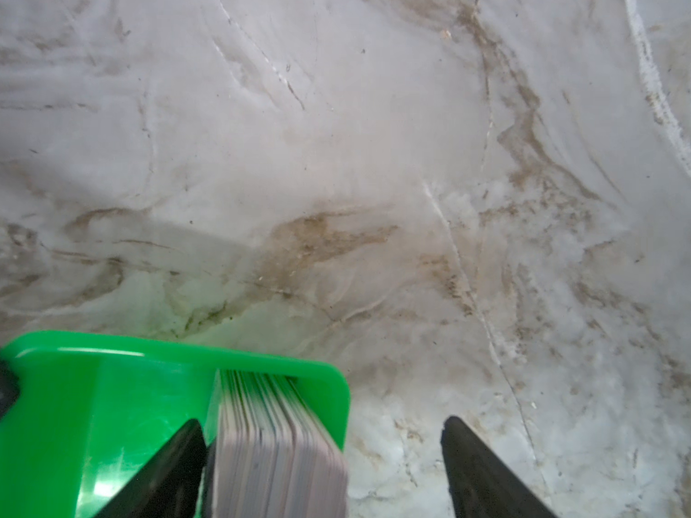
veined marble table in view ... YES.
